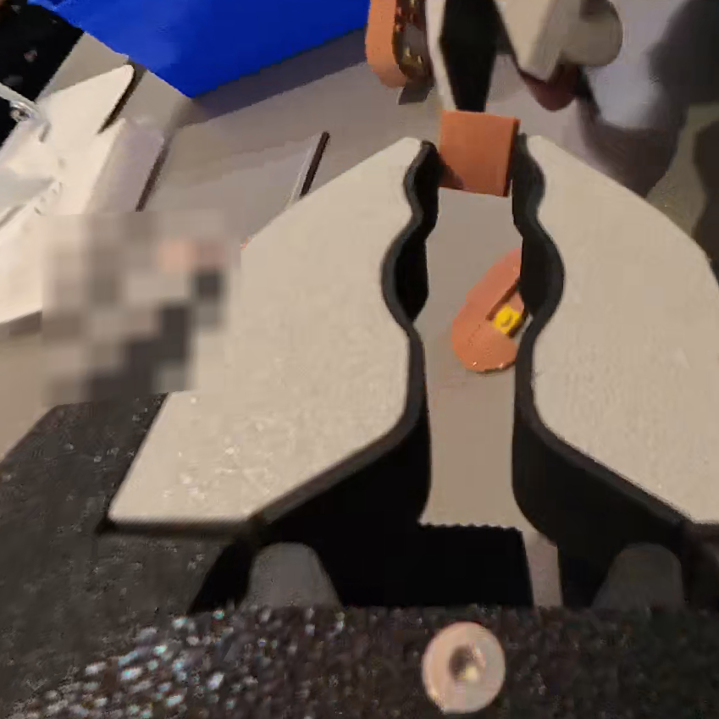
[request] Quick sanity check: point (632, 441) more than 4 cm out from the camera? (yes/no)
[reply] Yes.
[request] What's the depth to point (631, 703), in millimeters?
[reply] Depth: 51 mm.
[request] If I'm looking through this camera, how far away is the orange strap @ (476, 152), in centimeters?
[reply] Approximately 13.0 cm.
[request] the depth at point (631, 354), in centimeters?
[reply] Looks like 7.7 cm.
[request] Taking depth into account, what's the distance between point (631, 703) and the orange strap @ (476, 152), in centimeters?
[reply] Roughly 10.3 cm in a straight line.
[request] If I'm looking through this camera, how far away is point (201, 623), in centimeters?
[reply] About 6.1 cm from the camera.
